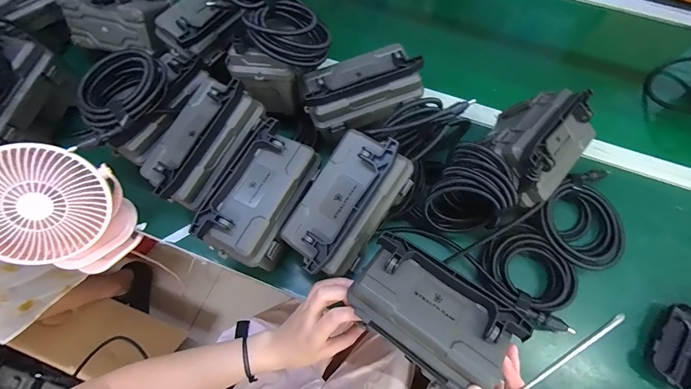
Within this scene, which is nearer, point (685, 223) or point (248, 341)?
point (248, 341)

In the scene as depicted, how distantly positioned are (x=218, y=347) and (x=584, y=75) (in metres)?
0.876

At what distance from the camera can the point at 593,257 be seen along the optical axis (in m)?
0.487

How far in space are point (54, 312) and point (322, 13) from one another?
3.523ft

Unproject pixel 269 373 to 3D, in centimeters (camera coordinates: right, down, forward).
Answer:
(-12.6, 30.0, 55.2)

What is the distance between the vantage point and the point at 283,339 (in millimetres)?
418

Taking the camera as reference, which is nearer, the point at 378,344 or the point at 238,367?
the point at 238,367

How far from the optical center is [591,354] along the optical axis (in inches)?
17.66

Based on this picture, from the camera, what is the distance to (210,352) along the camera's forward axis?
1.388 feet

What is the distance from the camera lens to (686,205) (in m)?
0.548

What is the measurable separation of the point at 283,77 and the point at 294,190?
0.602 feet

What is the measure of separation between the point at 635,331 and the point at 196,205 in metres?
0.625

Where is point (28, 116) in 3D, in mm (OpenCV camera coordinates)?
(-496, -122, 525)

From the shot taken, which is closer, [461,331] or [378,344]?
[461,331]

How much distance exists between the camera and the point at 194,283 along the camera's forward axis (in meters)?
1.162

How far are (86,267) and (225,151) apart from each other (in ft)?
0.958

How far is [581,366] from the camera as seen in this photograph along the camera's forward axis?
44.0 centimetres

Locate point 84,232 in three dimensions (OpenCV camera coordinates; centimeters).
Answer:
(-35.8, 5.2, 45.6)

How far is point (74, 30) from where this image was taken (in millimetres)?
595

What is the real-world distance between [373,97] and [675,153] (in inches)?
25.71

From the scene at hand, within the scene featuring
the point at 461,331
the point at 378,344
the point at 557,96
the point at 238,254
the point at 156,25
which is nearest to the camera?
the point at 461,331

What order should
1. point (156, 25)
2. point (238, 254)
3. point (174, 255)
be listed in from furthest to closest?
1. point (174, 255)
2. point (156, 25)
3. point (238, 254)

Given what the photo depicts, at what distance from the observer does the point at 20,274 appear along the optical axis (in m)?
0.762
